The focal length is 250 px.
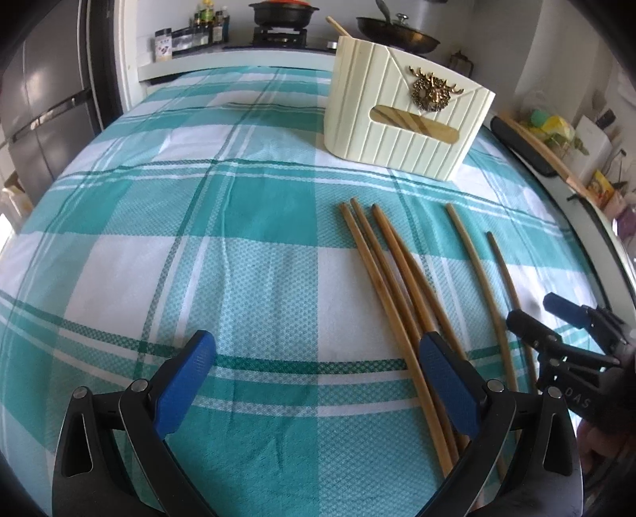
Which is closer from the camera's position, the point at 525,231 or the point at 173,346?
the point at 173,346

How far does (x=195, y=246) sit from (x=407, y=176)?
0.214 meters

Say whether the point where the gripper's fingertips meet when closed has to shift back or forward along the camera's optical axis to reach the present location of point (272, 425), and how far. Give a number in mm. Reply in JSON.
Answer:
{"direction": "back", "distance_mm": 35}

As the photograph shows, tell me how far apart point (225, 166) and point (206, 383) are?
181mm

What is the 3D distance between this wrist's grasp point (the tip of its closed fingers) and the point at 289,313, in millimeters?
16

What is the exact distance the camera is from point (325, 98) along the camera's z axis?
1.165 feet

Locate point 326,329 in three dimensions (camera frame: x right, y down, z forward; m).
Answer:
(0.006, 0.036, 0.129)

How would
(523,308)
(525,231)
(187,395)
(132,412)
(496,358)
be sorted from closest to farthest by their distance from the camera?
(132,412) → (187,395) → (496,358) → (523,308) → (525,231)

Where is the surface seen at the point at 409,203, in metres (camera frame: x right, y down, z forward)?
(0.084, -0.054, 0.206)

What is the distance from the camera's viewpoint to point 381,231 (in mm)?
178

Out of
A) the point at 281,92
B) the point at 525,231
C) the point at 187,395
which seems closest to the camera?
the point at 187,395

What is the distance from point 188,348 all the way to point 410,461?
0.122 m

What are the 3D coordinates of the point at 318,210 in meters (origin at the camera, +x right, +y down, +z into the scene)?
(0.002, -0.040, 0.183)

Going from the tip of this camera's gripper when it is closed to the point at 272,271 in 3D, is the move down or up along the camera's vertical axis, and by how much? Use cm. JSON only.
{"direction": "up", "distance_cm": 3.0}

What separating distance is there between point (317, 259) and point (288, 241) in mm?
23

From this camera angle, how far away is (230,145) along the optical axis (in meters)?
0.224

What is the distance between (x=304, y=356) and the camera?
0.119 meters

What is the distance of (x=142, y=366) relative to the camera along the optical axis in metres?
0.098

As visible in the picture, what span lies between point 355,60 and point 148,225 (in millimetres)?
213

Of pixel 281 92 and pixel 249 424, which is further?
pixel 281 92

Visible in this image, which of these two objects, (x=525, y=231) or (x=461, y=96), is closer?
(x=461, y=96)

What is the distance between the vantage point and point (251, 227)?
16.3cm

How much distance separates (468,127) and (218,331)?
275 mm

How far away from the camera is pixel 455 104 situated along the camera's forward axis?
0.167 m

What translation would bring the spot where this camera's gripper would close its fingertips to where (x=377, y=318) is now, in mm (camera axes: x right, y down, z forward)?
(35, -3, 6)

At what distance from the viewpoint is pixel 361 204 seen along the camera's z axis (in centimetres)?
19.1

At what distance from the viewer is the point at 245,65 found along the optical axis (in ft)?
1.553
